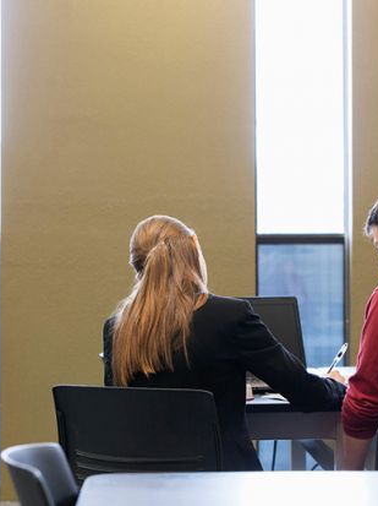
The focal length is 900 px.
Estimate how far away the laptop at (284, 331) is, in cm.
331.2
